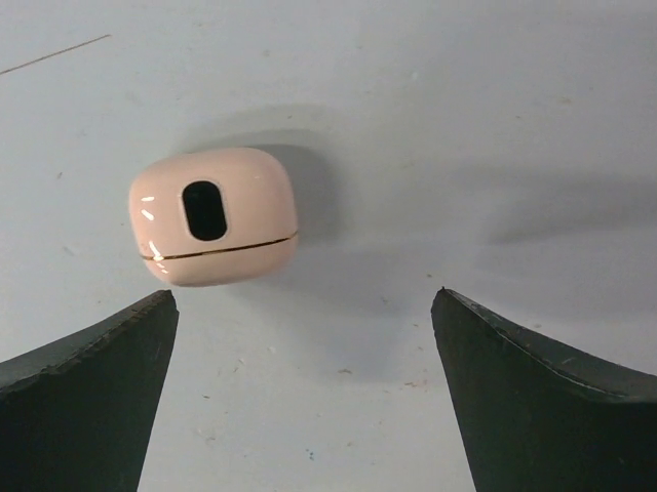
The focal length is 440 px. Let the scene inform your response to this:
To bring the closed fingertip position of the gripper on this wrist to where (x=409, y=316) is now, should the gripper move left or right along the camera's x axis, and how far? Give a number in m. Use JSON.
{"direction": "right", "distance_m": 0.041}

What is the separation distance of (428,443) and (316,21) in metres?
0.181

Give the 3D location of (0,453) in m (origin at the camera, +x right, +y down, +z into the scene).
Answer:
(-0.048, 0.030, 0.061)

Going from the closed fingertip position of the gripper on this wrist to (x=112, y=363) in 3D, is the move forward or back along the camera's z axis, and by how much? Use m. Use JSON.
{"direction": "back", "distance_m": 0.052}

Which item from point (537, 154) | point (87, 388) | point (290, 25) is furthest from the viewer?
point (537, 154)

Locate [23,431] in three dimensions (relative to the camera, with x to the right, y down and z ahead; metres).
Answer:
(-0.048, 0.029, 0.066)

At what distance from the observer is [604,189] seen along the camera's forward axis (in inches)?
6.55

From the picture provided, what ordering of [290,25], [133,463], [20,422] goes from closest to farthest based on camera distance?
[20,422]
[133,463]
[290,25]

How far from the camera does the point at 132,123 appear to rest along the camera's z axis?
0.146m

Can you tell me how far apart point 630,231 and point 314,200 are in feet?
0.399

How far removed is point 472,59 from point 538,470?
0.399 ft

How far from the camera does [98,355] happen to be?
3.55 inches

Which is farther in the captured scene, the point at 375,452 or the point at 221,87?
the point at 375,452

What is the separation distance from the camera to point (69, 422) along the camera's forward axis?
0.080 metres

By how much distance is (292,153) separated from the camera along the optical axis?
0.153m

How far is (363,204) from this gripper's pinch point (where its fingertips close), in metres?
0.041

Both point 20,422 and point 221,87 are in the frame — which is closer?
point 20,422

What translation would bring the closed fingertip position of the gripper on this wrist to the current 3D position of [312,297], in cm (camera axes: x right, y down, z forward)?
(0.2, 0.3, 2.4)

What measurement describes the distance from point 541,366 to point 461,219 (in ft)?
0.290

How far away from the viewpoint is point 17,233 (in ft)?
0.511

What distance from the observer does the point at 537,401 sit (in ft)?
0.280

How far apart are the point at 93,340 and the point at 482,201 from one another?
5.29 inches

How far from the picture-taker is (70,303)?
0.167 m

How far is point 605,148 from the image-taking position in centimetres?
16.1

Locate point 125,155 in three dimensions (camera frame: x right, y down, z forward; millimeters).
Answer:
(-70, -31, 149)

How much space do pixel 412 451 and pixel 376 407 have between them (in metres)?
0.032

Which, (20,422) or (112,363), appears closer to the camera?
(20,422)
